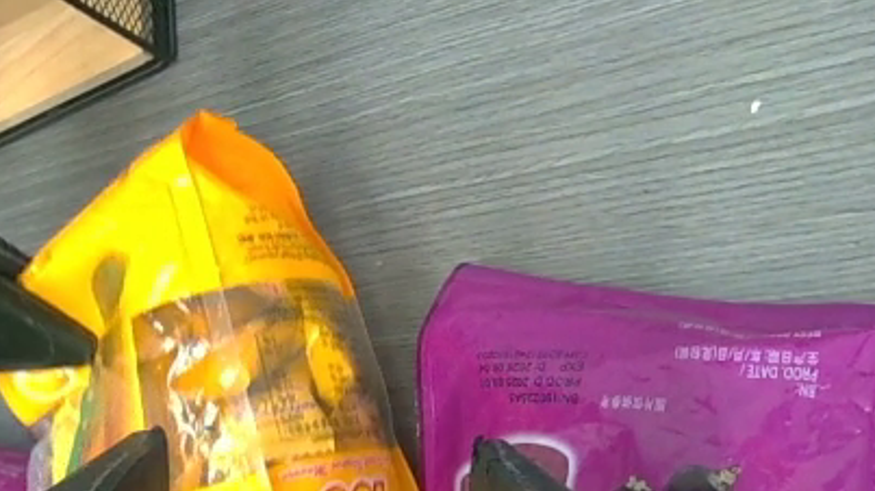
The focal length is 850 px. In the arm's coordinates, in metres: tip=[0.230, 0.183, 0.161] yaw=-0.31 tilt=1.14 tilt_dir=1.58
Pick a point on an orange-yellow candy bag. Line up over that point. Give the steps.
Orange-yellow candy bag: at (211, 294)
Where the gripper would land: (576, 480)
Error right in the image: about -0.062 m
Error up in the image: about 0.046 m
Image right, in the arm's axes = (cos(yaw), sin(yaw)) = (cos(-0.31), sin(-0.31)) = (0.952, -0.305)
Image up, in the arm's axes = (-sin(yaw), cos(yaw)) = (0.305, 0.952)
Move = error right * image right + error up * image up = -0.062 * (0.952, -0.305) + 0.046 * (0.305, 0.952) = (-0.045, 0.063) m
Target = tip + move = (0.230, 0.183) + (-0.045, 0.063) = (0.185, 0.246) m
Distance to move = sqrt((-0.045)^2 + 0.063^2) = 0.077 m
Already lined up (within 0.02 m)? 0.077 >= 0.02, so no
